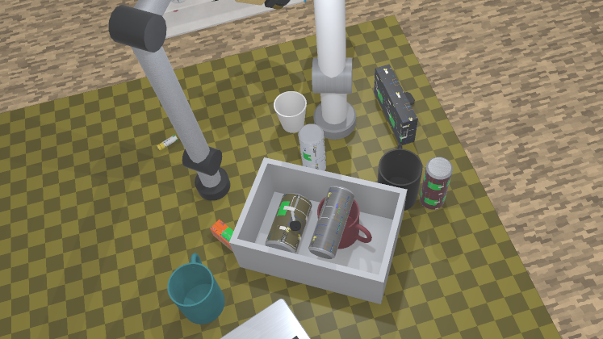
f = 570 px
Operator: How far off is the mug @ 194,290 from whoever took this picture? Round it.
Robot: approximately 1.2m
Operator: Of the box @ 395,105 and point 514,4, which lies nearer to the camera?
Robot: the box @ 395,105
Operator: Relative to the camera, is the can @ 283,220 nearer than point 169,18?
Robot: yes
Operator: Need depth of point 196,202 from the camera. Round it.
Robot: approximately 1.3m
